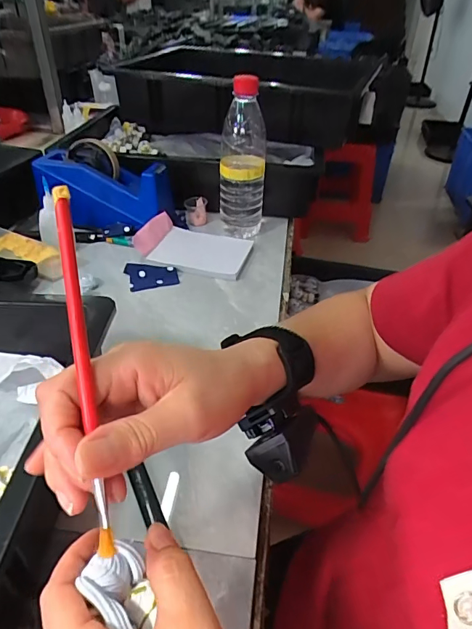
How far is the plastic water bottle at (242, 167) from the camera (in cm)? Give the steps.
Edges: (248, 74), (238, 237)
Real span ≈ 22.3 cm
Span in the image = √((248 − 238)² + (237 − 74)²) = 163 px
Focal length ≈ 440 px
Depth = focal length × real span ÷ span in the image = 440 × 22.3 ÷ 163 = 60.2 cm
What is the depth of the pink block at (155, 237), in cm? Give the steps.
Edges: (135, 249), (169, 216)
Real span ≈ 6.6 cm
Span in the image = √((169 − 135)² + (249 − 216)²) = 47 px
Depth = focal length × real span ÷ span in the image = 440 × 6.6 ÷ 47 = 61.8 cm
